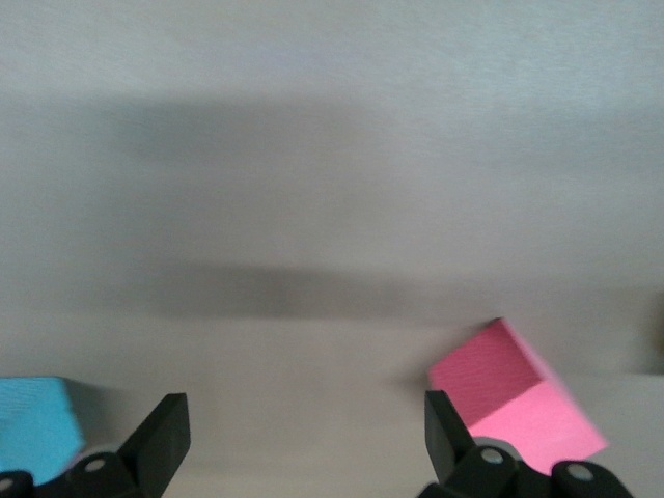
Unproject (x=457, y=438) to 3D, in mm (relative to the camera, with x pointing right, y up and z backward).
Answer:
(36, -55, -116)

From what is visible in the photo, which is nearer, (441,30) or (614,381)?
(441,30)

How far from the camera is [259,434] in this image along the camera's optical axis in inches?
11.43

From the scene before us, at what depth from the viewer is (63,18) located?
0.648ft

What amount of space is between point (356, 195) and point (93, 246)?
0.16m

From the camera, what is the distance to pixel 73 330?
0.863ft

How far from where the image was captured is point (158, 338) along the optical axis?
10.37 inches

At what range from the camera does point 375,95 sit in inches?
8.11

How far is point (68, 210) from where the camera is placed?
23.4cm

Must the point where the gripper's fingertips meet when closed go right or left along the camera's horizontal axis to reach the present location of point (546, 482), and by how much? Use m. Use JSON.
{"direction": "right", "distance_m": 0.064}

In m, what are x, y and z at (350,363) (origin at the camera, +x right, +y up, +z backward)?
(0.010, -0.075, -0.266)

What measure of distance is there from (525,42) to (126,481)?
23.5 cm

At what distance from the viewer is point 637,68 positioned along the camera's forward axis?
0.648 feet

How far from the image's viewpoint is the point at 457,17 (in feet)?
0.63

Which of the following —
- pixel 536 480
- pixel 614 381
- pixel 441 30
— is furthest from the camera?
pixel 614 381

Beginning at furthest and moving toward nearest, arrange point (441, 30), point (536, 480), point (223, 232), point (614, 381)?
point (614, 381)
point (223, 232)
point (441, 30)
point (536, 480)

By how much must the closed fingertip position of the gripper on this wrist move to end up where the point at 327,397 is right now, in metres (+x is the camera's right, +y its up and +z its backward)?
(0.006, -0.042, -0.113)

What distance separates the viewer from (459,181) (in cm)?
22.0

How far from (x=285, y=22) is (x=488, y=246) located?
0.532 ft

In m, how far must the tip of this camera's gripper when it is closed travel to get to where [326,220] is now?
0.10

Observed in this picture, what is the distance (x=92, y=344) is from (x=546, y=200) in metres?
0.30

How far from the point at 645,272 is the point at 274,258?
221 mm

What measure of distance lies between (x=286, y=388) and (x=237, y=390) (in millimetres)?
35

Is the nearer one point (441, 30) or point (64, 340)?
point (441, 30)

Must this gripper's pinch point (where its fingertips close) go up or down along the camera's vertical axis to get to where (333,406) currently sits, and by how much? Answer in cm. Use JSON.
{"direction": "down", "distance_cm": 4.9}

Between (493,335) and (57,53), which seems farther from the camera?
(493,335)

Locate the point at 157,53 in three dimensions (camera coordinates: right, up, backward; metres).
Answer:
(-0.090, 0.100, -0.202)
